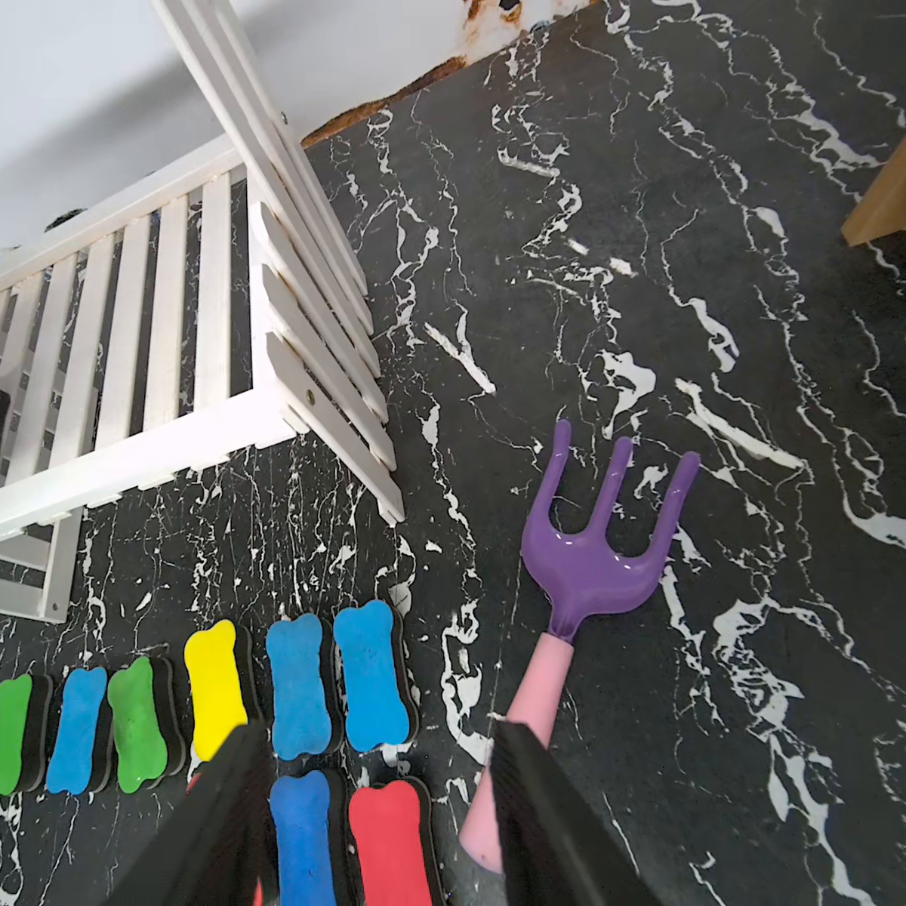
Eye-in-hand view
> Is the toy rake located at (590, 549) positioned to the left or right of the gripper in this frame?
right
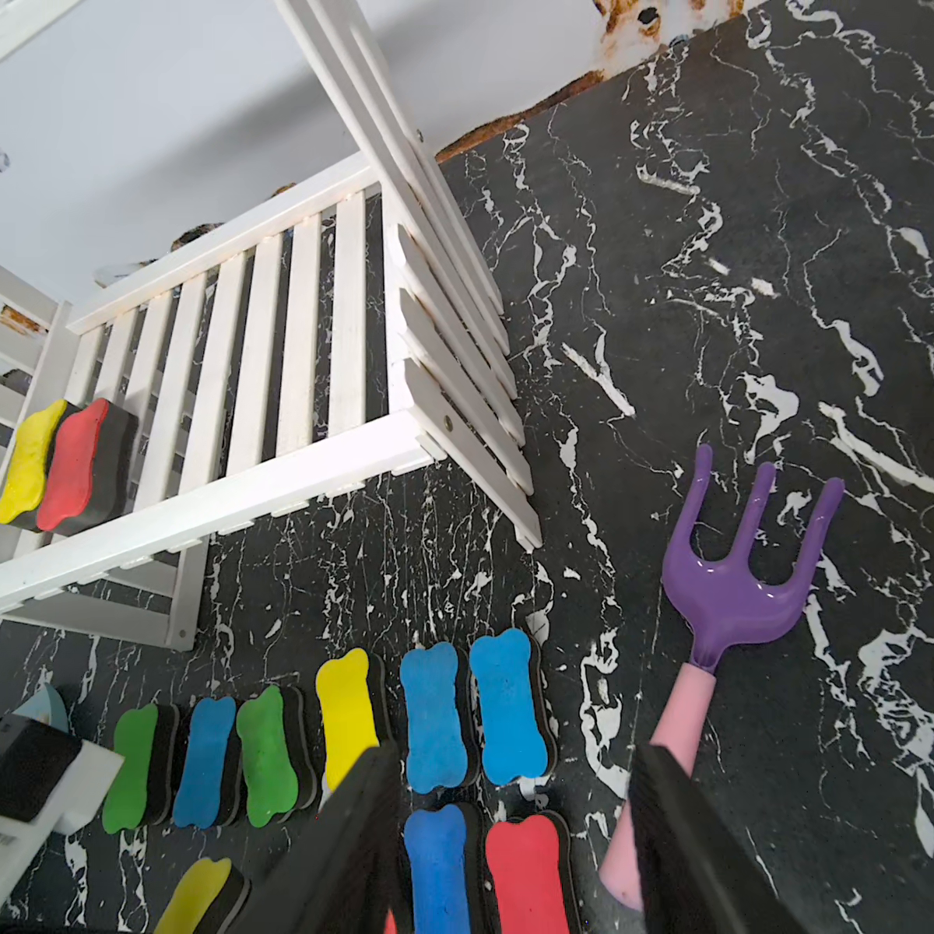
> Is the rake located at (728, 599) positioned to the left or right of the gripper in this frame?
right
